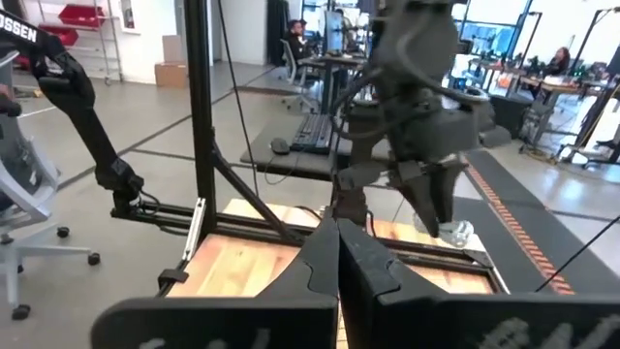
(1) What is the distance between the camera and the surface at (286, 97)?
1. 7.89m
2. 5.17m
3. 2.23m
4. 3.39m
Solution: 2.
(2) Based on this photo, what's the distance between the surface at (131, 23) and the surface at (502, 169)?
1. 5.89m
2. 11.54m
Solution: 1.
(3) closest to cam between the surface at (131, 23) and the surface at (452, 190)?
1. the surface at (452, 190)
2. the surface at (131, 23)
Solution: 1.
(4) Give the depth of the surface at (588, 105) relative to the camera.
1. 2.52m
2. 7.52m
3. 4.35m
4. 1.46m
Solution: 3.
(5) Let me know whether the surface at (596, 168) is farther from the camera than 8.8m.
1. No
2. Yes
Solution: 1.
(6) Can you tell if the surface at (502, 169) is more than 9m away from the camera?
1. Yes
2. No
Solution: 2.
